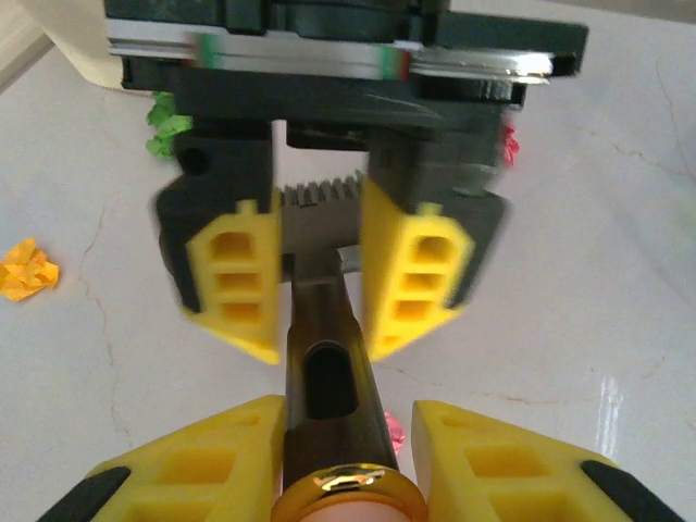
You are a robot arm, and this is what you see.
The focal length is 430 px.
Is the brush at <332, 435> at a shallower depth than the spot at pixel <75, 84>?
yes
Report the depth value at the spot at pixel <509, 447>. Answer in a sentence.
The spot at pixel <509, 447> is at a depth of 7 centimetres.
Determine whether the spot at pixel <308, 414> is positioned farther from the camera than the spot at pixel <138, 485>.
yes
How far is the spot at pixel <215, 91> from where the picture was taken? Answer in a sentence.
Seen from the camera, the spot at pixel <215, 91> lies at a depth of 8 centimetres.
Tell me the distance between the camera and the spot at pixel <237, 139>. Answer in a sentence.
From the viewpoint of this photo, the spot at pixel <237, 139> is 9 centimetres away.
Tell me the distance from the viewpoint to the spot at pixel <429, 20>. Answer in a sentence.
In this image, the depth of the spot at pixel <429, 20> is roughly 8 centimetres.
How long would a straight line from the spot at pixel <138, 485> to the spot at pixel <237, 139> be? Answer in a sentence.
The spot at pixel <138, 485> and the spot at pixel <237, 139> sit about 6 centimetres from each other.
